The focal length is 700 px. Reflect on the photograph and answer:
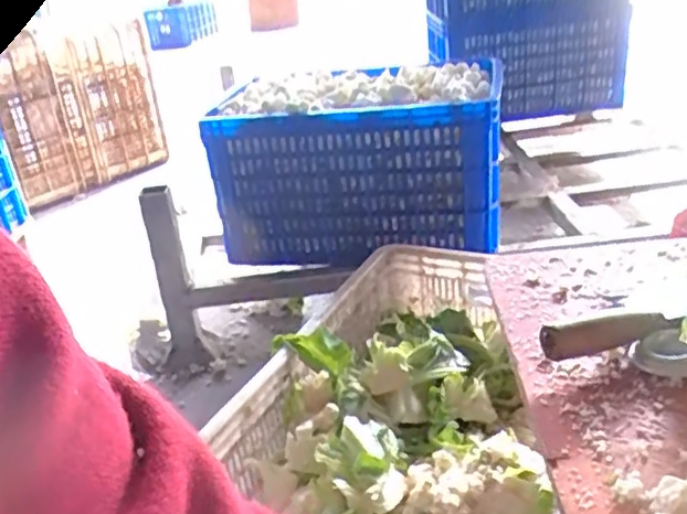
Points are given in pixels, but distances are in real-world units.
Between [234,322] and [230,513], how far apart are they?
46.21 inches

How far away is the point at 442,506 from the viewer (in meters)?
0.65

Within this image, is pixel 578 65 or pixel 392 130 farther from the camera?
pixel 578 65

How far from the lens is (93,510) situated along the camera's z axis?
207 millimetres

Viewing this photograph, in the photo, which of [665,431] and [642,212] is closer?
[665,431]

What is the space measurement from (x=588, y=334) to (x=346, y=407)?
12.85 inches

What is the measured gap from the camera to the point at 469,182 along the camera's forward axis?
118.1 cm

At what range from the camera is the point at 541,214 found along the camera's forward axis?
1552mm

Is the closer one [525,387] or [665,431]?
[665,431]

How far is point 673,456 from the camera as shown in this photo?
1.457 feet

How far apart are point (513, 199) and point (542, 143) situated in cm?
62.3

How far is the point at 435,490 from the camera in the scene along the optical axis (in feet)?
2.18

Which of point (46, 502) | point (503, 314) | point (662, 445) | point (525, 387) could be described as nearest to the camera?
point (46, 502)

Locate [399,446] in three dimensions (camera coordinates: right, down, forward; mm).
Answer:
(58, 197, 729)

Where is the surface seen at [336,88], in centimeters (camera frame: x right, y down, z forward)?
(-1.3, -30.1, 125.6)

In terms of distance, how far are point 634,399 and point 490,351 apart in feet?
1.29

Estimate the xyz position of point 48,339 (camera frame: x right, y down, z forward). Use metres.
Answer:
(-0.086, 0.024, 0.204)

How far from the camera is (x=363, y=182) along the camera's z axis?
1206mm

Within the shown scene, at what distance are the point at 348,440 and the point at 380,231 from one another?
0.58m

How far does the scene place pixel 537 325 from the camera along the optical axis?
59.7cm

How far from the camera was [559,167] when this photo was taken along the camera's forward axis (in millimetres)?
1959

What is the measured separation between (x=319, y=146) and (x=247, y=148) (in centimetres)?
12.5

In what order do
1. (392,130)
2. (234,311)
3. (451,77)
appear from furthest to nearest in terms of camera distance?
(234,311) > (451,77) > (392,130)
